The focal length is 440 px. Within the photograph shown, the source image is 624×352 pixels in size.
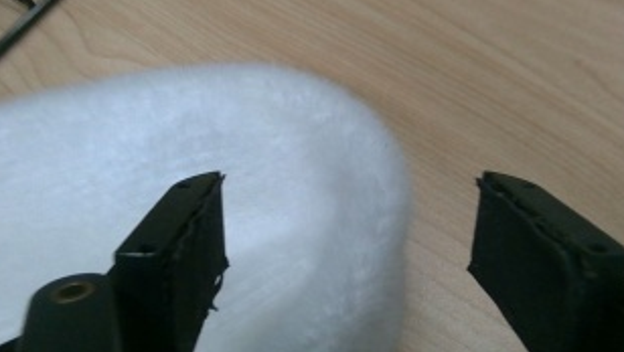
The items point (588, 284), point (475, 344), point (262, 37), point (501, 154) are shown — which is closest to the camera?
point (588, 284)

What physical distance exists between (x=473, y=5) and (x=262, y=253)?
0.147 meters

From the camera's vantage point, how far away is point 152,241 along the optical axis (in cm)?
7.1

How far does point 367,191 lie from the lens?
174mm

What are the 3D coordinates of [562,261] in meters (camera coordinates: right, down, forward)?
(0.039, 0.013, 0.068)

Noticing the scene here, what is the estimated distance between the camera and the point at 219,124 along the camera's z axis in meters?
0.180

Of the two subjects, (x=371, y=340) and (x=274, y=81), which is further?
(x=274, y=81)

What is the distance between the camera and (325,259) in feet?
0.544

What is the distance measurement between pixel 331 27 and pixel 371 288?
0.116 meters

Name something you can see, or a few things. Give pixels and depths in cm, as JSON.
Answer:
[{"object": "fuzzy white crown", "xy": [274, 187], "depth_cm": 17.3}]

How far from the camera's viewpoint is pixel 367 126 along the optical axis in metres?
0.183

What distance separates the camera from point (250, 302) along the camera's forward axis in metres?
0.162

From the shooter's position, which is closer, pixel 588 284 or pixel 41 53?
pixel 588 284

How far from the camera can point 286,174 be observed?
174mm

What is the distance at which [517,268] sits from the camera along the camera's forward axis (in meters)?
0.081

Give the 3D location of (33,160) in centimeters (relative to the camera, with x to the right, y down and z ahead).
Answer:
(-11.6, -0.6, 18.3)

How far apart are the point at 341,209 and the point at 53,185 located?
0.117 meters

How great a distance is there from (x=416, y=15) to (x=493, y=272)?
0.145m
